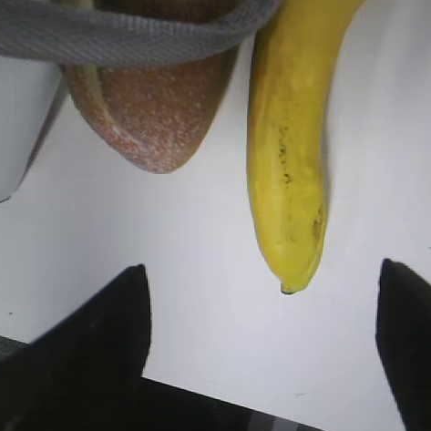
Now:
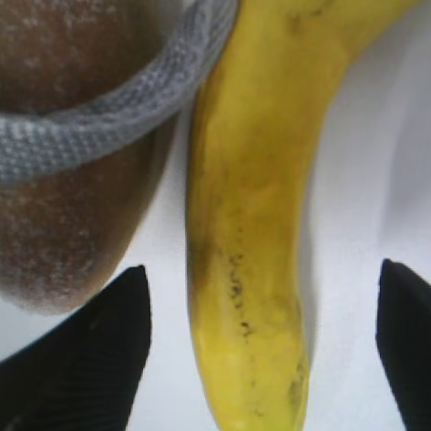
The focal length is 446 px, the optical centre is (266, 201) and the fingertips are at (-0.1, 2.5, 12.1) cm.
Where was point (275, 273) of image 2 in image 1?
[307, 141]
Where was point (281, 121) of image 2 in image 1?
[317, 37]
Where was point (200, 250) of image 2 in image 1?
[260, 123]
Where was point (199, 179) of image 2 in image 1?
[262, 76]
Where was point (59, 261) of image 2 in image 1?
[184, 121]
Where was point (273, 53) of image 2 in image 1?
out of view
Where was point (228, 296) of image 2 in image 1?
[277, 155]
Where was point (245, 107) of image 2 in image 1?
[294, 28]
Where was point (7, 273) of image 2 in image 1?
[154, 127]
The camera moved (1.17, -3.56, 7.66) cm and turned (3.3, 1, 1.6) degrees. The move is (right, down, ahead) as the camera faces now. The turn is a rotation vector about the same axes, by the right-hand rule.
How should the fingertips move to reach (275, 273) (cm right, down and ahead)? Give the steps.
Match in image 1: (307, 141)
Lens distortion: small
With the camera's turn undone = (307, 141) rotated by (-3.3, -1, -1.6) degrees = (298, 166)
Parallax in y = 166 − 273 = -107 px
Pixels from centre = 166 − 201 = -35 px
Depth = (focal length × move down − pixels from centre × move ahead) / parallax = (446 × (-3.56) − (-35) × 7.66) / (-107) = (-1587.76 − (-268.1)) / (-107) = -1319.66 / (-107) = 12.3 cm
Right of the camera = (x − centre x) × depth / focal length = (275 − 266) × 12.3 / 446 = 0.2 cm
Down from the camera = (y − centre y) × depth / focal length = (273 − 201) × 12.3 / 446 = 2.0 cm
From the fingertips = (right, down, depth) − fingertips = (0.2, 2.0, 12.3) − (-0.1, 2.5, 12.1) = (0.3, -0.5, 0.2) cm
If I closed now, would that point be between the fingertips? yes
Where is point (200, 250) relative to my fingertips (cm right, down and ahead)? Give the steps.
Match in image 1: (260, 123)
Lens distortion: small
With the camera's turn undone = (260, 123) rotated by (-3.3, -1, -1.6) degrees = (250, 150)
Parallax in y = 150 − 250 = -100 px
Pixels from centre = 150 − 201 = -51 px
Depth = (focal length × move down − pixels from centre × move ahead) / parallax = (446 × (-3.56) − (-51) × 7.66) / (-100) = (-1587.76 − (-390.66)) / (-100) = -1197.1 / (-100) = 12.0 cm
Right of the camera = (x − centre x) × depth / focal length = (200 − 266) × 12.0 / 446 = -1.8 cm
Down from the camera = (y − centre y) × depth / focal length = (250 − 201) × 12.0 / 446 = 1.3 cm
From the fingertips = (right, down, depth) − fingertips = (-1.8, 1.3, 12.0) − (-0.1, 2.5, 12.1) = (-1.7, -1.2, -0.1) cm
If I closed now, would that point be between the fingertips? maybe
